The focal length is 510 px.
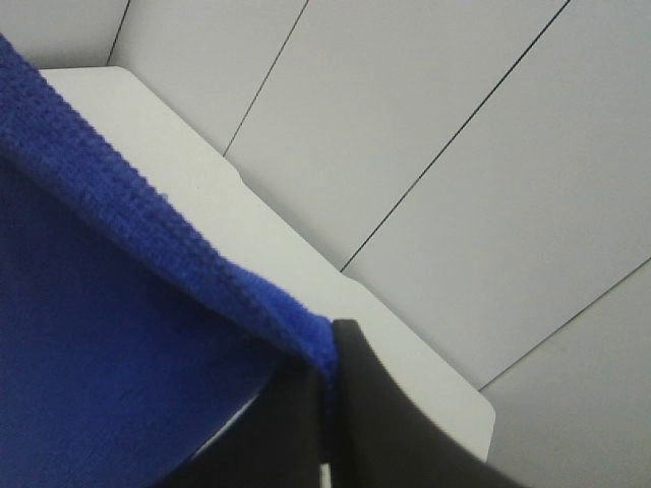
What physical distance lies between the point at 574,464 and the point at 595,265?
1.424ft

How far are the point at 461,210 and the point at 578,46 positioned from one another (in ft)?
1.022

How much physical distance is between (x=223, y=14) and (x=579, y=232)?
2.453ft

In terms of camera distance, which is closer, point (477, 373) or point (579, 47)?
point (579, 47)

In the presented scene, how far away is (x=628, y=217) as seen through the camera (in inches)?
30.73

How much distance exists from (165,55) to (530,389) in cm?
100.1

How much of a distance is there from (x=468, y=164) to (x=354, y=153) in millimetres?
213

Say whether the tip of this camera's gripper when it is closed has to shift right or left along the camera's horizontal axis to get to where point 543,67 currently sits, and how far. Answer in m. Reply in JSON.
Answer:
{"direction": "right", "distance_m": 0.322}

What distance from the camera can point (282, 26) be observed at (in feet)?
3.058

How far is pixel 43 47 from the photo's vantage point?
3.308 feet

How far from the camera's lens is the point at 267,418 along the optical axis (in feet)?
0.253

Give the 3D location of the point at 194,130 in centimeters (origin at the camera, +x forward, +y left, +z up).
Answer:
(115.0, 29.5, 21.6)

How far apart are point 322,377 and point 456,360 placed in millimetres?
1015

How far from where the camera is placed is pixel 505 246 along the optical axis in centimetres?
89.4

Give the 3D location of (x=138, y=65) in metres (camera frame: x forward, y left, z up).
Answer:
(1.128, 0.411, 0.354)

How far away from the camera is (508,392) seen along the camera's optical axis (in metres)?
1.011

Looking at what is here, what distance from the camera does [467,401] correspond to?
104.4 centimetres

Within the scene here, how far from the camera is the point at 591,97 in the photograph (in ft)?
2.441

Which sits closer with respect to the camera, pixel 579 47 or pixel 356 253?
pixel 579 47

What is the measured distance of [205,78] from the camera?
105.8 centimetres

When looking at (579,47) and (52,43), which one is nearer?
(579,47)

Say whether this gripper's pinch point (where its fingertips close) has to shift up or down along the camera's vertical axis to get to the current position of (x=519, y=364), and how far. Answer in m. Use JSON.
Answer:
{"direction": "down", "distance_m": 0.231}

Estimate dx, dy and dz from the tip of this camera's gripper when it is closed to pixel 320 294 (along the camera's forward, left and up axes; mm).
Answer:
(900, 10, -105)

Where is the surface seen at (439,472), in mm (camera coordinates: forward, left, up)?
(63, -14, -30)

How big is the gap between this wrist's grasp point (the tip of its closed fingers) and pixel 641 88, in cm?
76.9
